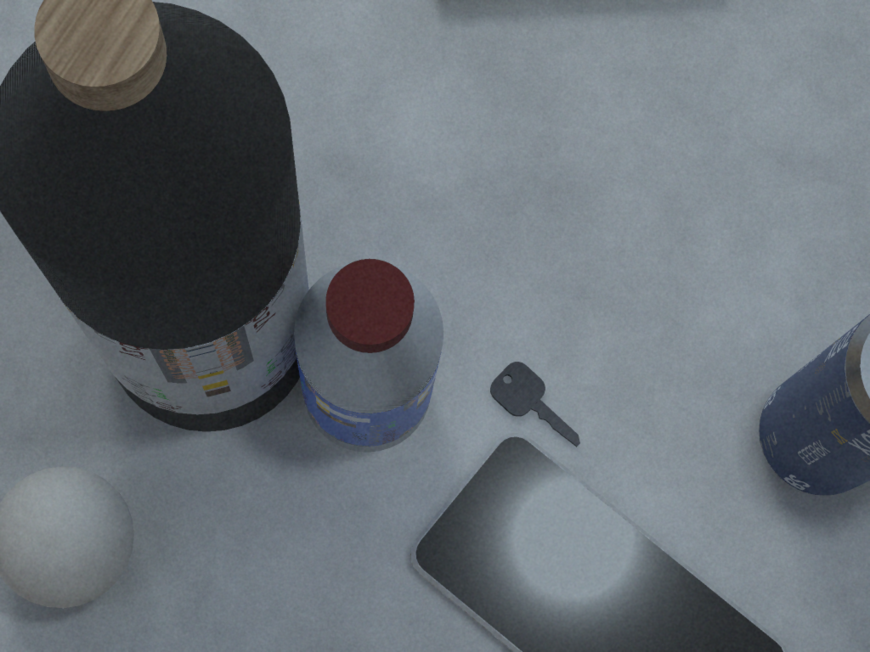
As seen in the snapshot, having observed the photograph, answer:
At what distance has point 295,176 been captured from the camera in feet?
1.629

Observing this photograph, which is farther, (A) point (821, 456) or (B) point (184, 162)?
(A) point (821, 456)

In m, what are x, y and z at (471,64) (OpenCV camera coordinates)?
(0.016, -0.118, 0.728)

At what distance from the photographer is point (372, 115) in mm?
720

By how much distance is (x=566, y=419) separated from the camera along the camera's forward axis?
0.692 meters

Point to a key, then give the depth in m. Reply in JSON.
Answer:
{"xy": [528, 397], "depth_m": 0.690}

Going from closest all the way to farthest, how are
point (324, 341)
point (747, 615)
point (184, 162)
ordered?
point (184, 162)
point (324, 341)
point (747, 615)

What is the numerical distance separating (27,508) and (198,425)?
8.2 centimetres

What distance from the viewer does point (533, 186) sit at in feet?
2.349

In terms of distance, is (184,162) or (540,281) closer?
(184,162)

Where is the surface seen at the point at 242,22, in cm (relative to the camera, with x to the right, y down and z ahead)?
(-8.6, -13.6, 72.8)

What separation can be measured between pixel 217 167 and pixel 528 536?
28.3cm

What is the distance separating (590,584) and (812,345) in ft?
0.477

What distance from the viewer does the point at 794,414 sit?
63.4 cm

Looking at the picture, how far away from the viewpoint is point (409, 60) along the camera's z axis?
727 mm

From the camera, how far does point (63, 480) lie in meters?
0.628

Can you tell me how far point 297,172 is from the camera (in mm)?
712
